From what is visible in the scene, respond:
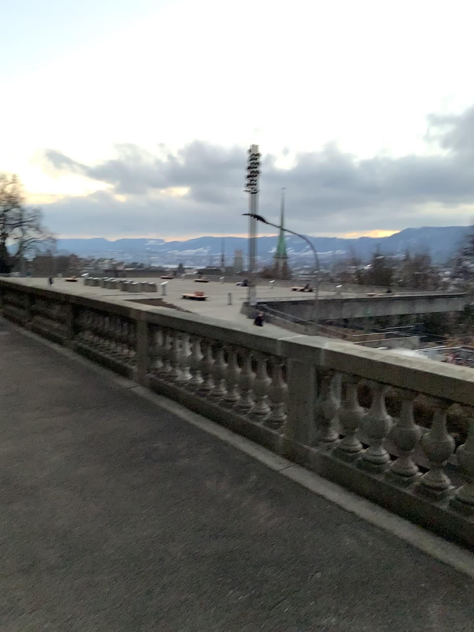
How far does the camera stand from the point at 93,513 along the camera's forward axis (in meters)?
3.53

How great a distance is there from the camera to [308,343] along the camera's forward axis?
14.1 feet

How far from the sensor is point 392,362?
3637 millimetres

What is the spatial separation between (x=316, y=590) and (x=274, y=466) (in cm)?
168

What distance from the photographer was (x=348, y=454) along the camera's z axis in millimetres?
4109

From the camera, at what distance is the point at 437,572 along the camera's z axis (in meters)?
3.03

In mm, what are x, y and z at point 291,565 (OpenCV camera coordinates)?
(320, 1482, 3041)

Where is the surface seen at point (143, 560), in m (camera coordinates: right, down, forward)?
(-0.53, 1.44, 3.01)

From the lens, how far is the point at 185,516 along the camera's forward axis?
357cm

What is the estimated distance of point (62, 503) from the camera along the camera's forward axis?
365 cm

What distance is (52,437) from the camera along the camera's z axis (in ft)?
16.0

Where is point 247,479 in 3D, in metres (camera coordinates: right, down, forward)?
(0.09, 1.36, 4.22)

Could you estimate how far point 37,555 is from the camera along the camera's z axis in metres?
2.99

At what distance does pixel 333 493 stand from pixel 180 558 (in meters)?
1.41

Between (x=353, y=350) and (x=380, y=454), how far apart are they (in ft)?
2.54

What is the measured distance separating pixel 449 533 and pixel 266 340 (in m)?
2.12
